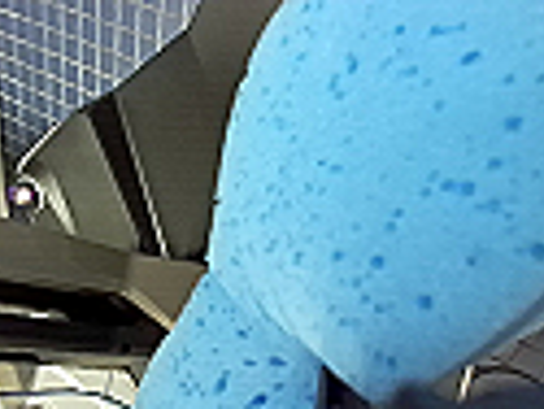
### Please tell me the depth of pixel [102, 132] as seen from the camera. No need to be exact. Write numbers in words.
Four hundred eighty-seven millimetres

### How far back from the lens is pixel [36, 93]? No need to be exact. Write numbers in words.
Nine hundred fifteen millimetres

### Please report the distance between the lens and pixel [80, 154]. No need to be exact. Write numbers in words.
Four hundred ninety-eight millimetres

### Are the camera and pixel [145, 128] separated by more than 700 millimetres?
No

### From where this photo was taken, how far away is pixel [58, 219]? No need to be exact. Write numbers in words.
Five hundred forty-eight millimetres

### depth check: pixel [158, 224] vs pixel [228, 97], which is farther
Pixel [158, 224]

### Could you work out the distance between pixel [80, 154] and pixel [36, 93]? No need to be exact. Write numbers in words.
Five hundred fifty-two millimetres

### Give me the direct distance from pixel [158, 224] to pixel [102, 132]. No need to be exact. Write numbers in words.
One hundred thirty-four millimetres

